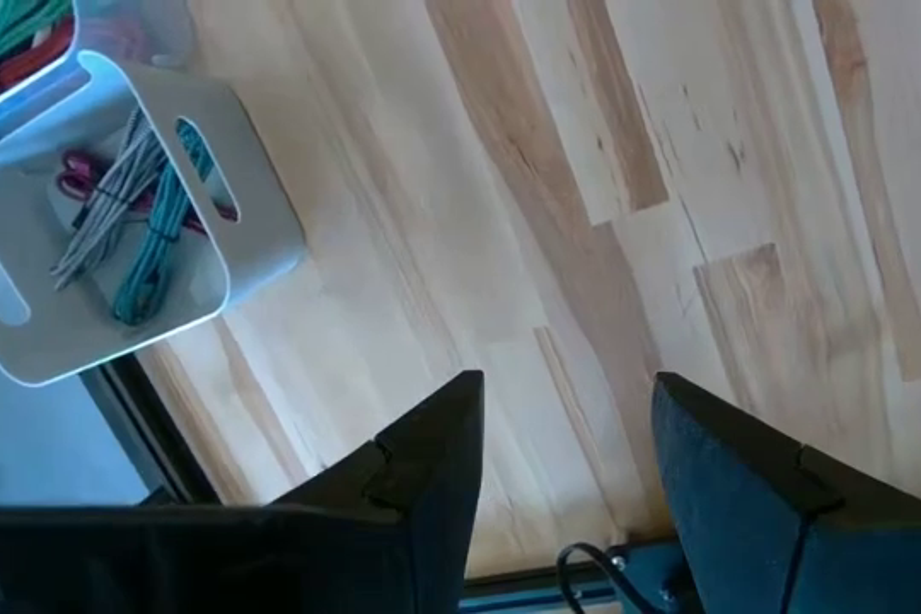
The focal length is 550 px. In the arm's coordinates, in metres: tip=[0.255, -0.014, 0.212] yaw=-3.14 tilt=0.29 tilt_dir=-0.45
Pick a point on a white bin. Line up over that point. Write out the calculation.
White bin: pixel (50, 333)
Spot straight below the gripper: (639, 263)
Gap right in the image ≈ -0.380 m
Gap up in the image ≈ -0.049 m
Image right, in the arm's axes = (cos(yaw), sin(yaw)) = (cos(-3.14), sin(-3.14)) = (-1.000, -0.002)
Image up, in the arm's axes = (-sin(yaw), cos(yaw)) = (0.002, -1.000)
Move = gap right × image right + gap up × image up = -0.380 × (-1.000, -0.002) + (-0.049) × (0.002, -1.000) = (0.380, 0.050) m
New position = tip + move = (0.255, -0.014) + (0.380, 0.050) = (0.635, 0.036) m
Length of the move = √(0.380² + 0.050²) = 0.383 m
Already lined up (within 0.02 m)? 0.383 ≥ 0.02, so no
